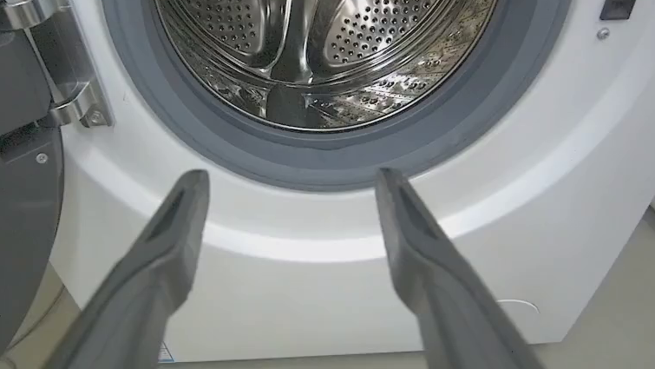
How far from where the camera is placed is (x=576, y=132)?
380mm

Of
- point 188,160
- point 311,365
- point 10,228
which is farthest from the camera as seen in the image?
point 311,365

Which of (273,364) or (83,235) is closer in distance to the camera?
(83,235)

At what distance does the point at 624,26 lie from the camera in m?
0.320

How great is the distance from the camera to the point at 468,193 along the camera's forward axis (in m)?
0.425

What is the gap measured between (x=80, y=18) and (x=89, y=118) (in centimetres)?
8.3

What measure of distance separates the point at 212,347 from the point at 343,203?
28.1 centimetres

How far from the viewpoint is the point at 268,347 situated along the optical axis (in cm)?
56.0

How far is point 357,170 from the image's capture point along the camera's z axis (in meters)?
0.397

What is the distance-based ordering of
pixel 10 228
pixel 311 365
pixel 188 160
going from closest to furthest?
pixel 10 228, pixel 188 160, pixel 311 365

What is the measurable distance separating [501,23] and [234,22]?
17.77 inches

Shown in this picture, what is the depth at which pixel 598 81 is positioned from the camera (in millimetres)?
351

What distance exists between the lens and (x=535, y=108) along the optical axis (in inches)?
14.42

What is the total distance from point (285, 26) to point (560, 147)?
0.455 metres

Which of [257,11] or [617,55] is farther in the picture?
[257,11]

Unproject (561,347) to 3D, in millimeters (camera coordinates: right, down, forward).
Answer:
(326, 228, 625)

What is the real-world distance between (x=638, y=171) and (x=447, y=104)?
17.9 cm

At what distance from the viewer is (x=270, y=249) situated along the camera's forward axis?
1.442 feet

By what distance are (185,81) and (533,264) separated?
1.334 feet

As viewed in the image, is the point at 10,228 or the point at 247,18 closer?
the point at 10,228

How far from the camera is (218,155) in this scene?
37.2 cm

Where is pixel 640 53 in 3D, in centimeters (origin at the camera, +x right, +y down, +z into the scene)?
(24.0, -10.1, 33.0)

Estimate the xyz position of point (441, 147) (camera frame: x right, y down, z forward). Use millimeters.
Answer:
(99, -33, 382)
